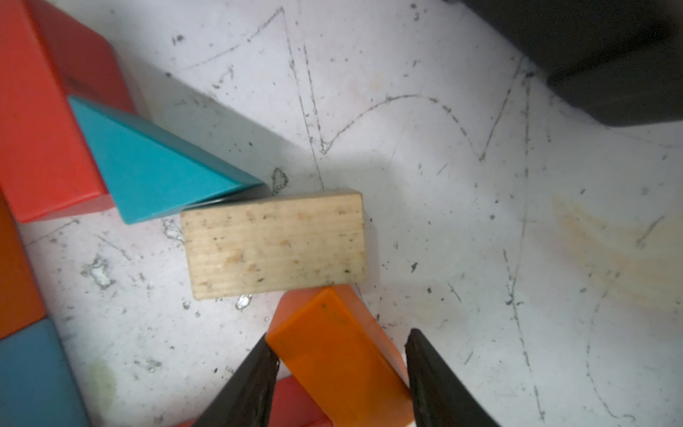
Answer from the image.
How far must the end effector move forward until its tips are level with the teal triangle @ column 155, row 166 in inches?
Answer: 0.4 inches from the fingertips.
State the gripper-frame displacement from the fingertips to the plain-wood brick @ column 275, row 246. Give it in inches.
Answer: Should be 0.9 inches left, 1.7 inches up and 0.1 inches forward.
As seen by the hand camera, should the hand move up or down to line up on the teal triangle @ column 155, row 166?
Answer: Camera frame says up.
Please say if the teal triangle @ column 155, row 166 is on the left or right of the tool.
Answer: Looks like left.
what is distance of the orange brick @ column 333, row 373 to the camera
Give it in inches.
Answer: The camera is 3.4 inches from the orange brick @ column 333, row 373.
